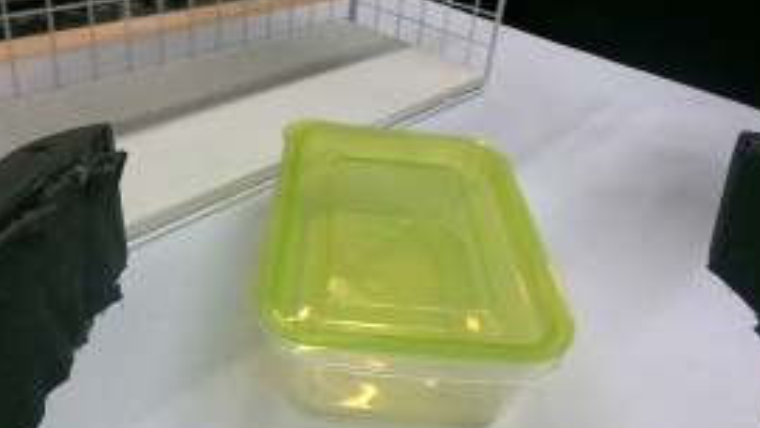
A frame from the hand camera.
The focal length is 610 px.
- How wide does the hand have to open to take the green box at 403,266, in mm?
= 112
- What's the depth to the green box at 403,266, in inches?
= 11.7
